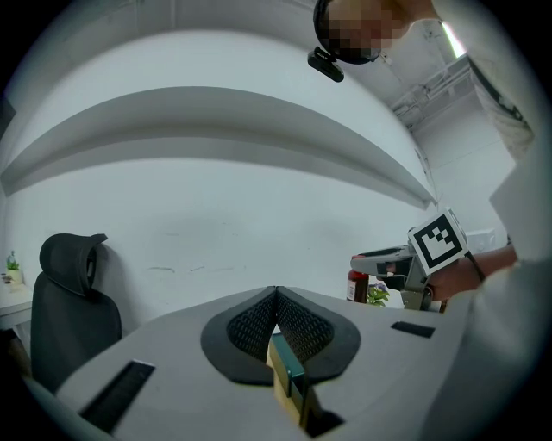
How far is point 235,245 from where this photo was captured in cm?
36.6

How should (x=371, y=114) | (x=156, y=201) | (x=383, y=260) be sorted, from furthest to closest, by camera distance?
(x=371, y=114)
(x=156, y=201)
(x=383, y=260)

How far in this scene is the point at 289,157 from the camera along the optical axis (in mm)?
488

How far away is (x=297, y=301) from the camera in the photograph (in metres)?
0.081

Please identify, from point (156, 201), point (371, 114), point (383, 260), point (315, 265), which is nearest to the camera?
point (383, 260)

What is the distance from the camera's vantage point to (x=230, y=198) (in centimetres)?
38.4

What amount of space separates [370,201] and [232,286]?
77.8cm

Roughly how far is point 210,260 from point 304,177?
0.440 m

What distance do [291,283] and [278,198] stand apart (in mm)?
289

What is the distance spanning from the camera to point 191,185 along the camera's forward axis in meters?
0.349

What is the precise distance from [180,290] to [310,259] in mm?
419

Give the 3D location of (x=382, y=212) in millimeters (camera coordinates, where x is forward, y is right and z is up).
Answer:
(668, 652, 57)

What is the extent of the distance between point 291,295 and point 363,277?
8.26 inches

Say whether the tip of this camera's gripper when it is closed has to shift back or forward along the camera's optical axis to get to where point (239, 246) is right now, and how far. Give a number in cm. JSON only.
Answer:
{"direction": "forward", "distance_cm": 25.8}

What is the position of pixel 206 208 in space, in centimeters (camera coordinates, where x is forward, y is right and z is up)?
(35.5, -20.4, 4.0)

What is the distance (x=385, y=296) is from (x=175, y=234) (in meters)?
0.688

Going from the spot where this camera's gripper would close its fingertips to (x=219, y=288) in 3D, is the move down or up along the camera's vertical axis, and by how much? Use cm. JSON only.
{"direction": "down", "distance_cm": 13.7}

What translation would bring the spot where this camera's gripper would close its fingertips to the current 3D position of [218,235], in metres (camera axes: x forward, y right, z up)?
(0.244, -0.172, 0.013)

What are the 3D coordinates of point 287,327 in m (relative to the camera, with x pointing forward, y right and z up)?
(0.084, 0.009, -0.082)

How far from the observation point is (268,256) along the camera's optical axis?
392 millimetres

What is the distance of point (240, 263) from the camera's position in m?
0.360

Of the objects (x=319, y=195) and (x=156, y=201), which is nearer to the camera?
(x=156, y=201)

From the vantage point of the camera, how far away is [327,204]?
50.9 centimetres

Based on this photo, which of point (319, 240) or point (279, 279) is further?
point (319, 240)

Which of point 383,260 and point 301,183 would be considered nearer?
point 383,260

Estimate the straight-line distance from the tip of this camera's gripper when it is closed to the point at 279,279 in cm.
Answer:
30.8

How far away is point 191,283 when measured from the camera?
0.995ft
